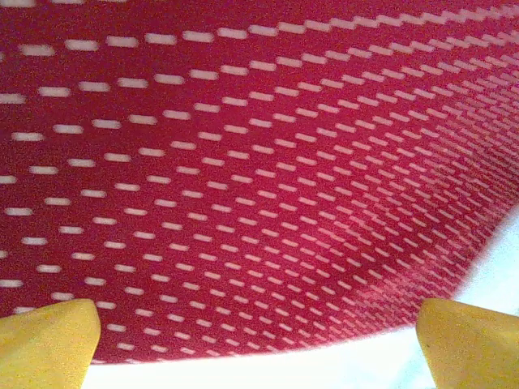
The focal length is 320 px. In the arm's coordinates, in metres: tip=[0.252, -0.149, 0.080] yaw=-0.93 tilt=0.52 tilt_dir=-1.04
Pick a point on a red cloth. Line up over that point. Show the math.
Red cloth: pixel (253, 176)
Spot straight below the gripper: (182, 210)
Error right in the image: about 0.034 m
Error up in the image: about 0.009 m
Image right, in the arm's axes = (cos(yaw), sin(yaw)) = (cos(-0.93), sin(-0.93)) = (0.598, -0.802)
Image up, in the arm's axes = (-sin(yaw), cos(yaw)) = (0.802, 0.598)
Move = error right * image right + error up * image up = 0.034 * (0.598, -0.802) + 0.009 * (0.802, 0.598) = (0.028, -0.022) m
Target = tip + move = (0.252, -0.149) + (0.028, -0.022) = (0.280, -0.171) m
Length of the move = sqrt(0.028^2 + (-0.022)^2) = 0.036 m
Already lined up (within 0.02 m)? 0.036 >= 0.02, so no
